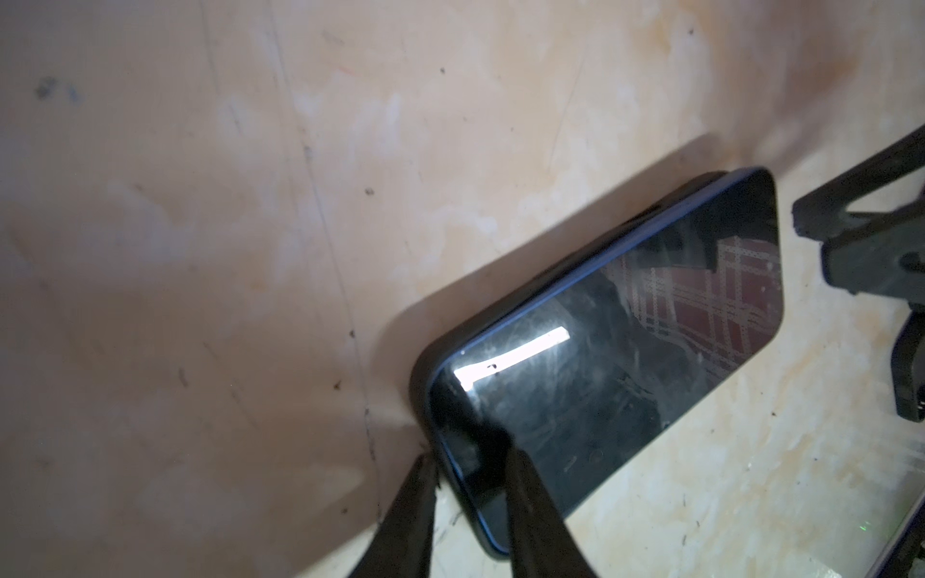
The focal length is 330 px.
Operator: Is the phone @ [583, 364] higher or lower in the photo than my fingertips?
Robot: higher
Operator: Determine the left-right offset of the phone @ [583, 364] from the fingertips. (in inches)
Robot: 1.4 right
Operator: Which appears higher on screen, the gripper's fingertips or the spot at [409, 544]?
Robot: the gripper's fingertips
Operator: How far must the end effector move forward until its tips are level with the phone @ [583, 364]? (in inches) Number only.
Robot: 0.7
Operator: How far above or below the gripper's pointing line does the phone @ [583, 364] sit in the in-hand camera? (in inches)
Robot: 0.9 up
